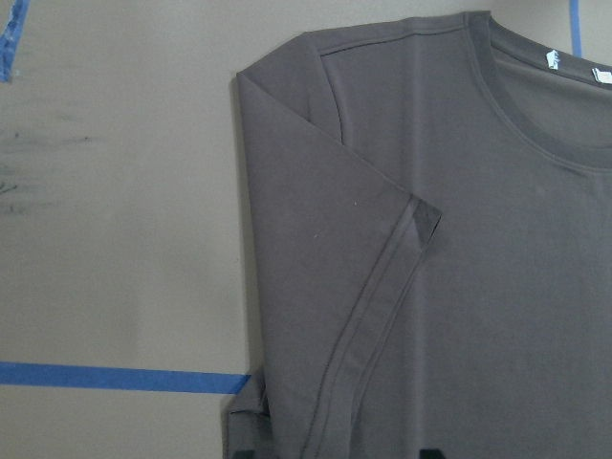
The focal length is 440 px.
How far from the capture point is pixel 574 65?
367 mm

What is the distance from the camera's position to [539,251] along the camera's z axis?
0.314 m

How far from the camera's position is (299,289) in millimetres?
256

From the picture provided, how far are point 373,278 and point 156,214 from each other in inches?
5.19

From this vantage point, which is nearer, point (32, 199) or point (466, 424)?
point (32, 199)

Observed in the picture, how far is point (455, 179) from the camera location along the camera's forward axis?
30.6cm

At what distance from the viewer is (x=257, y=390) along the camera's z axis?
23.8 cm

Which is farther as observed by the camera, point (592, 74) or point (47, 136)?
point (592, 74)

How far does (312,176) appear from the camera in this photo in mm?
274

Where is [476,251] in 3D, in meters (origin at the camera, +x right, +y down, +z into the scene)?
(0.114, 0.013, 0.298)

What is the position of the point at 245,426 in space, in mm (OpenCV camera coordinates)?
(-32, 102, 232)

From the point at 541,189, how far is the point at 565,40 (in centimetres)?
14.3

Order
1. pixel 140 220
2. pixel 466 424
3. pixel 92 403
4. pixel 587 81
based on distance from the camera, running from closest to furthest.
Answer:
pixel 92 403 → pixel 140 220 → pixel 466 424 → pixel 587 81

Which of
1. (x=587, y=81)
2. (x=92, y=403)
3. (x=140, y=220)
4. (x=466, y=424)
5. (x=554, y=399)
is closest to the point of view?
(x=92, y=403)

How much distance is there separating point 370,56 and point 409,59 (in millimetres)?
31

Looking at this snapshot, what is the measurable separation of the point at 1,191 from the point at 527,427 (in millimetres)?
332

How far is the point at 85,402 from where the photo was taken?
214 millimetres

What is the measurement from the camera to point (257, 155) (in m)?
0.266

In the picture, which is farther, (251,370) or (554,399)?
(554,399)

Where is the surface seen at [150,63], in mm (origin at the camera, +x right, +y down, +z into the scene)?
(-91, -98, 259)

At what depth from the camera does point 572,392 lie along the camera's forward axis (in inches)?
11.71

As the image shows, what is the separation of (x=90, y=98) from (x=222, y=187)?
8.6 centimetres

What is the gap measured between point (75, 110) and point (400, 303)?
21.6cm
